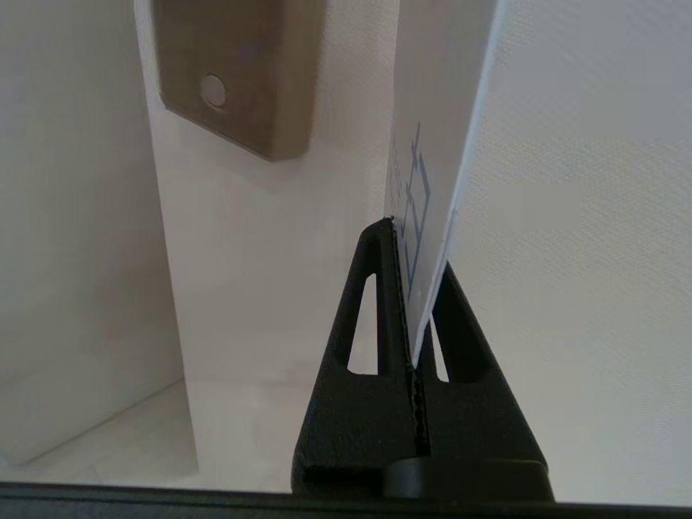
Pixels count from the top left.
Q: camera to the surface at (246, 112) distance pls
Roughly is fine.
A: Approx. 20 centimeters
Q: Depth reading at the surface at (2, 260)? Roughly is fine.
A: Approx. 64 centimeters
Q: How far into the scene is the surface at (494, 181), counting from the camera? Roughly is fine.
A: Approx. 17 centimeters
Q: What is the depth value of the surface at (285, 234)? Roughly is fine.
A: Approx. 25 centimeters
Q: Camera distance of the surface at (369, 48)? Roughly is fine.
A: Approx. 17 centimeters
